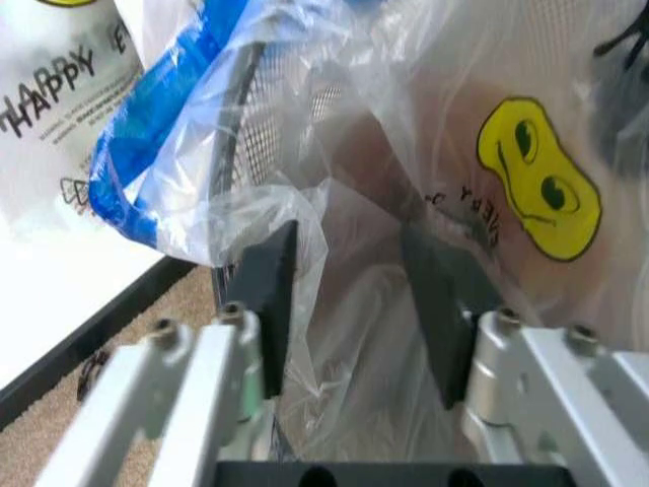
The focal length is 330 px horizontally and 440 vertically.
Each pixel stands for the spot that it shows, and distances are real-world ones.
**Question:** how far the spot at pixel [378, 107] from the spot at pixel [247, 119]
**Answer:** About 0.067 m

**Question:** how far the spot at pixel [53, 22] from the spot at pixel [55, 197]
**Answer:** About 0.104 m

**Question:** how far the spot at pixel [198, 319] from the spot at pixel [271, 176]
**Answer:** About 0.396 m

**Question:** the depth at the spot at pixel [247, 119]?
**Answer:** About 0.138 m

